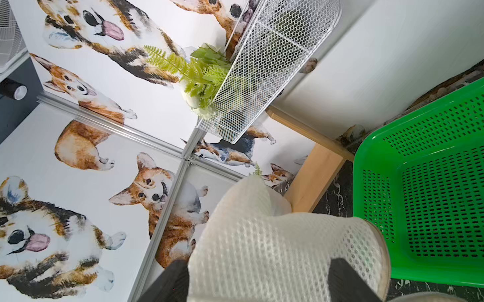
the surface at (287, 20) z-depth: 34.4 cm.
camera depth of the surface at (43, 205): 73.3 cm.
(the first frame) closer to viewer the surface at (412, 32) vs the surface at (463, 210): The surface at (463, 210).
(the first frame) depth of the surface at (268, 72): 40.9 cm.
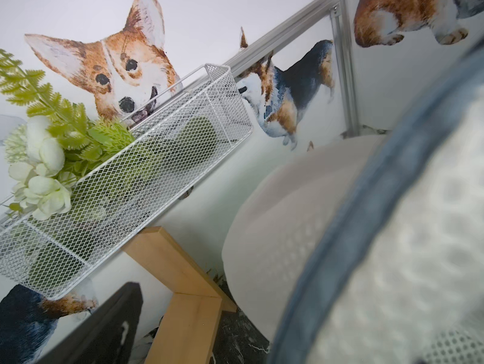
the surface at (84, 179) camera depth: 21.8 cm.
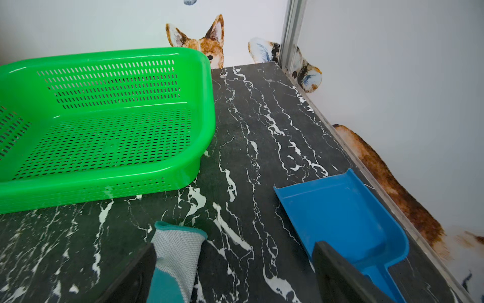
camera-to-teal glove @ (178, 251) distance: 20.0 cm.
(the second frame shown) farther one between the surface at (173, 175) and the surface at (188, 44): The surface at (188, 44).
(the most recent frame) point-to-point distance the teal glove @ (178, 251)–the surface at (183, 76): 29.2 cm.
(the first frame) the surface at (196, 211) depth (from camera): 90.8 cm.
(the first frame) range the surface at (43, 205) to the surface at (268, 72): 78.1 cm.
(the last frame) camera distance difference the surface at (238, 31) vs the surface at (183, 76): 11.8 cm.
